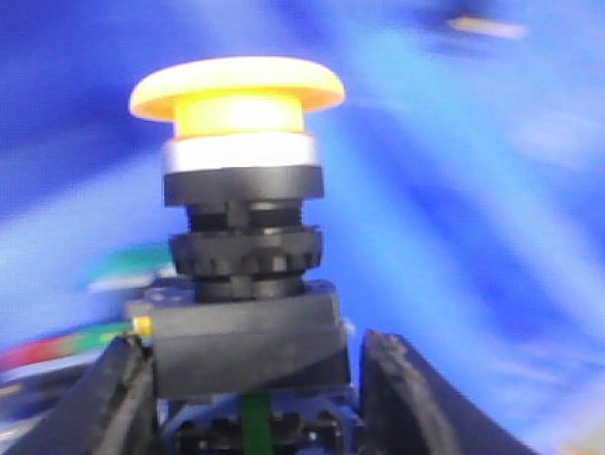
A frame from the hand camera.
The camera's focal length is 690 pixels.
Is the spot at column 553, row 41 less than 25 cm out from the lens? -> no
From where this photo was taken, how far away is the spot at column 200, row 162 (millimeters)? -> 97 mm
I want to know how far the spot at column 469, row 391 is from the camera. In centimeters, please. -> 24.8 cm
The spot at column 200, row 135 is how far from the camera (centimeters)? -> 9.8 cm
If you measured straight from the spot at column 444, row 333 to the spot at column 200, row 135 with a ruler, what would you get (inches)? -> 7.1 in
